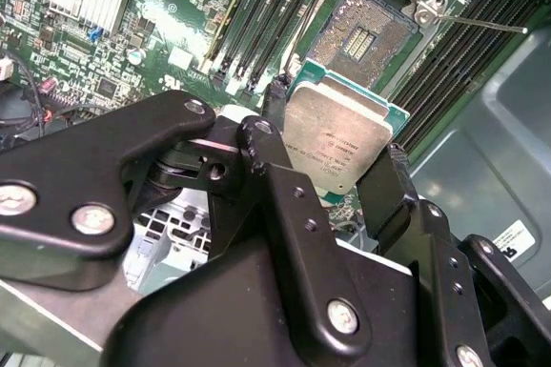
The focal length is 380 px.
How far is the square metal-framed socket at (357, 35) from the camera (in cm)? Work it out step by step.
Real span ≈ 4.8 cm
Opposite edges: (330, 18), (392, 58)
Span in the image = √((392 - 330)² + (58 - 18)²) = 74 px
Depth = focal length × real span / span in the image = 380 × 4.8 / 74 = 24.6 cm
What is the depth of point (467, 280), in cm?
9.2
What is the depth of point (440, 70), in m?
0.250
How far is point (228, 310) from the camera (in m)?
0.061
